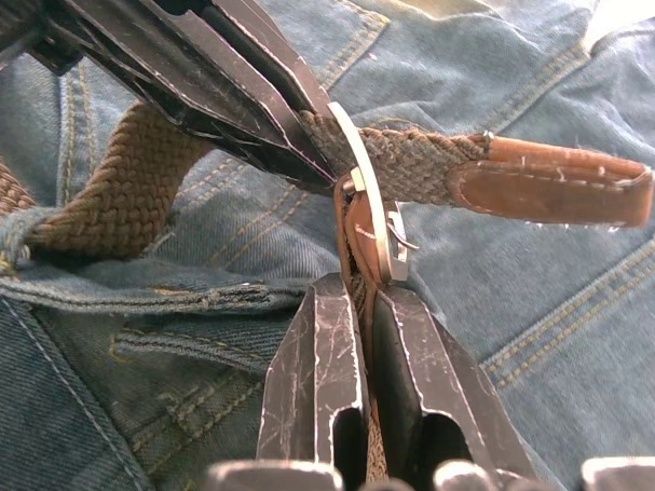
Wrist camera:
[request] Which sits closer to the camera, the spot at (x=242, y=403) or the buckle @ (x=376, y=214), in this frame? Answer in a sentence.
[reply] The buckle @ (x=376, y=214) is closer to the camera.
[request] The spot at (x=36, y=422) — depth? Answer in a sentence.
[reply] Its depth is about 127mm.
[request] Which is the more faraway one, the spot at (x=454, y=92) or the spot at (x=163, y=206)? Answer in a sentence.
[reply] The spot at (x=454, y=92) is further away.
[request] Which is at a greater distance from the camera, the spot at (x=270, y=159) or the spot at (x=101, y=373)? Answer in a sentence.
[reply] The spot at (x=101, y=373) lies farther out.
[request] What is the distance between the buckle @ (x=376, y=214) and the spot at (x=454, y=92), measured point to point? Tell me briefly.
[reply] Somewhere around 166mm.
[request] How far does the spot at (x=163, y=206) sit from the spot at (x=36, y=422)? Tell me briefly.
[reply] About 77mm apart.
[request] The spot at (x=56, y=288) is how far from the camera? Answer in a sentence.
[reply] That's 124mm.
